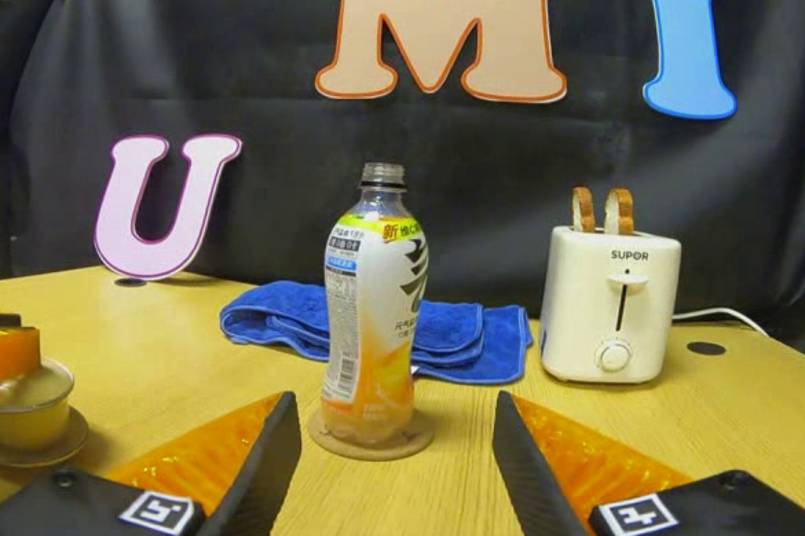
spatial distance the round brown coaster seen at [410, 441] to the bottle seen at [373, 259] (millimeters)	167
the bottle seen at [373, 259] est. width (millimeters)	54
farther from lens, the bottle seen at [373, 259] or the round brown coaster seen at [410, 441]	round brown coaster
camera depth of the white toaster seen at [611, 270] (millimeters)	367
